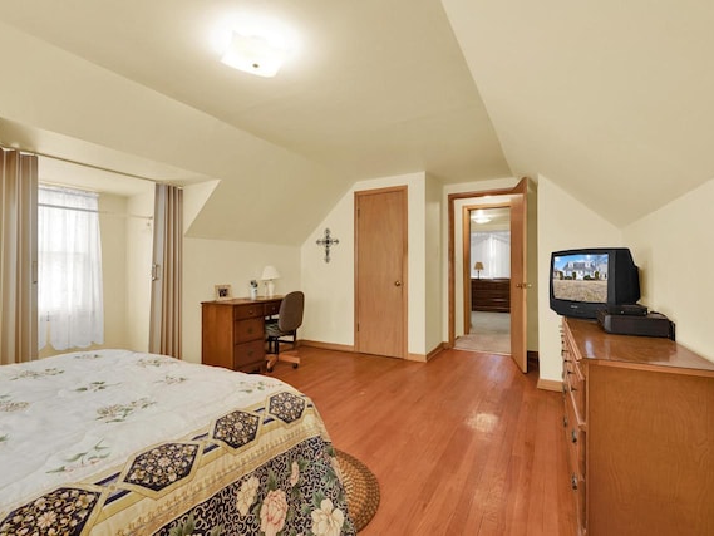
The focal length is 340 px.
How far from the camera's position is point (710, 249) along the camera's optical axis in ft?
4.35

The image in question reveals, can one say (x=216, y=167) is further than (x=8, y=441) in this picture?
Yes

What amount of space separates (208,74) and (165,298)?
2282 mm

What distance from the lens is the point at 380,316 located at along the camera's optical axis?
454 centimetres

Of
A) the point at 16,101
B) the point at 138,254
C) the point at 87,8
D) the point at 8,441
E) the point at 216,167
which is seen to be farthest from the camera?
the point at 138,254

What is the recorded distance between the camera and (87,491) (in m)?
0.75

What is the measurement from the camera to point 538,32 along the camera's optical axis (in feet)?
3.66

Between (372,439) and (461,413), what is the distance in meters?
0.85

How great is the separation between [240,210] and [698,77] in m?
3.65

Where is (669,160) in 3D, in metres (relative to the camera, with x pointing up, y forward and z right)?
(0.41, 1.34, 1.20)

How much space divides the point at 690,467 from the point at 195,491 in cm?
161

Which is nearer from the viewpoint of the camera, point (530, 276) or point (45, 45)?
point (45, 45)

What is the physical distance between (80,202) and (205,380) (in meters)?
3.23

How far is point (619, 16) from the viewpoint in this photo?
0.83 meters

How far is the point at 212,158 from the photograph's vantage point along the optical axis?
9.98 ft

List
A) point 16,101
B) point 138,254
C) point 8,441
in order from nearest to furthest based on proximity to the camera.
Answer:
1. point 8,441
2. point 16,101
3. point 138,254

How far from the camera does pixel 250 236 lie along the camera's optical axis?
427 centimetres

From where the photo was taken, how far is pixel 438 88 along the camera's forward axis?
228 cm

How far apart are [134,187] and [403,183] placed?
10.2 feet

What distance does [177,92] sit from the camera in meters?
2.27

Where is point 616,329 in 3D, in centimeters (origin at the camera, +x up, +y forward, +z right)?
(-32, 179, 134)

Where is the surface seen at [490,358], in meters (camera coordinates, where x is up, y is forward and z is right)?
(-1.16, 4.39, 1.70)

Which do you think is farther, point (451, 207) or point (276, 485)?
point (451, 207)
